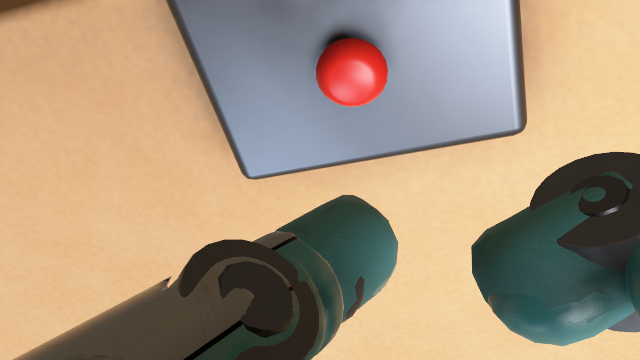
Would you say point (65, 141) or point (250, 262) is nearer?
point (250, 262)

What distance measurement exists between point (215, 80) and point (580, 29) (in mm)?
187

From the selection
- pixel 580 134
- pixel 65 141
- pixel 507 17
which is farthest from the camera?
pixel 65 141

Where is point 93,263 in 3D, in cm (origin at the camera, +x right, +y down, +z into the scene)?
(-17.4, 6.4, 41.5)

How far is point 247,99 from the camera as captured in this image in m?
0.279

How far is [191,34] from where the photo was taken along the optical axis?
26.1cm

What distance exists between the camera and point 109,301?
0.442 meters

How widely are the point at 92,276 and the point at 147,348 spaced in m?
0.395

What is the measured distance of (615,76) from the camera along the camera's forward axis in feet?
0.940

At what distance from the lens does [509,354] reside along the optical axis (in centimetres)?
43.4

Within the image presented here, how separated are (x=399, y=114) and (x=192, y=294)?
214 millimetres

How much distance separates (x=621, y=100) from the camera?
29.4 centimetres

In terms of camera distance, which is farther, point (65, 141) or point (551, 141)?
point (65, 141)

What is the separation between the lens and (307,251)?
0.095m

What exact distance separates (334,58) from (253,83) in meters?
0.050

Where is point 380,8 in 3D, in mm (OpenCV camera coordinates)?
(27, -78, 245)

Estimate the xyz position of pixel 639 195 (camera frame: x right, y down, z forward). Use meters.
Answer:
(0.047, 0.002, 0.079)

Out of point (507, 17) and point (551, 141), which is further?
point (551, 141)

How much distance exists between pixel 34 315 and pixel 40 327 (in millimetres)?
16

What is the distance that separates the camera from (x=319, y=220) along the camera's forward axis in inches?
4.14

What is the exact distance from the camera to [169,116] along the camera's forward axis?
328 millimetres

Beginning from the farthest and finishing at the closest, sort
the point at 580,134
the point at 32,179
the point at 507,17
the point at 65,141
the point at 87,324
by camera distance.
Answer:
1. the point at 32,179
2. the point at 65,141
3. the point at 580,134
4. the point at 507,17
5. the point at 87,324
